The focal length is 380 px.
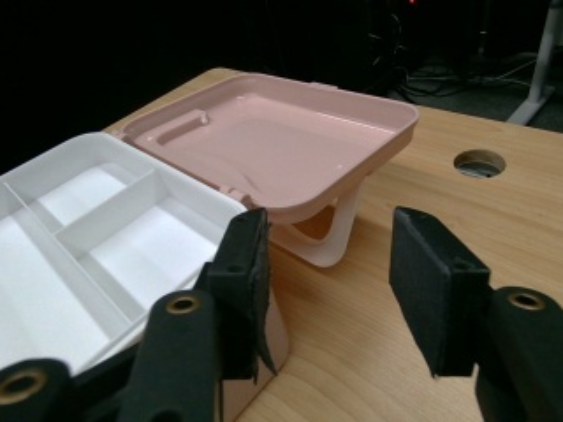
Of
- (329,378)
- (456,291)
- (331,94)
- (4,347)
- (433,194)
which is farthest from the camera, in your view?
(433,194)

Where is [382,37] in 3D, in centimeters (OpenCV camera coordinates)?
(48.5, -82.9, 180.1)

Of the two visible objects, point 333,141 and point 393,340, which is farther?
point 333,141

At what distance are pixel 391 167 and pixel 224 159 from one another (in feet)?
0.64

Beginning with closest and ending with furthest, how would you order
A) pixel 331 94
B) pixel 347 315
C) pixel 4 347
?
pixel 4 347 → pixel 347 315 → pixel 331 94

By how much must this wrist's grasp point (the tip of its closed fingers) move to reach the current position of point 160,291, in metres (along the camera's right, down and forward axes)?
(-0.078, 0.036, 0.096)

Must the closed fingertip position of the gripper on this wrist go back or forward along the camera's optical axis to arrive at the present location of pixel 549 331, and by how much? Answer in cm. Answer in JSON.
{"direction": "back", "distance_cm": 5.5}

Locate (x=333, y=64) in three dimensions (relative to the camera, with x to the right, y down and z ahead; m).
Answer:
(0.235, -0.661, 1.709)

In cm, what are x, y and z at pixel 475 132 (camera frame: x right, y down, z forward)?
(22.3, -9.0, 42.7)

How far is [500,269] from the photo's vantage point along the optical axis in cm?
29.1

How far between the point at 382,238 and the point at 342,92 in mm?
134

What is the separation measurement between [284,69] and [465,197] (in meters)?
1.47

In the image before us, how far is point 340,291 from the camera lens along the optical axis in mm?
309

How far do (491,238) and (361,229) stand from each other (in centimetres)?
11.1

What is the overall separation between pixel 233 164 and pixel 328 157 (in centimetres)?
7.4

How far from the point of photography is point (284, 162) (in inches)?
11.48

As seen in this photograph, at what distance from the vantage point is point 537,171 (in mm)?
361

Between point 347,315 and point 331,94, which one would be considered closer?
point 347,315

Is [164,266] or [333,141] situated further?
[333,141]

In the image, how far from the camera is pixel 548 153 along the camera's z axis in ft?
1.23

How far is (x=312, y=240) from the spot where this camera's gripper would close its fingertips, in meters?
0.18

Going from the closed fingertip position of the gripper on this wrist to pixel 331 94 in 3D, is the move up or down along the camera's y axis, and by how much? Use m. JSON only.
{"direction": "up", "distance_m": 0.110}

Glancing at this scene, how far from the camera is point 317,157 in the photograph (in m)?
0.29

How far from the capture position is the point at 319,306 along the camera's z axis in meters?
0.30

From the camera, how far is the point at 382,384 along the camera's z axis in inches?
9.78

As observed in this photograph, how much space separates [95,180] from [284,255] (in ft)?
0.56

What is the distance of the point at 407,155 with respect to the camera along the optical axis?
423 millimetres
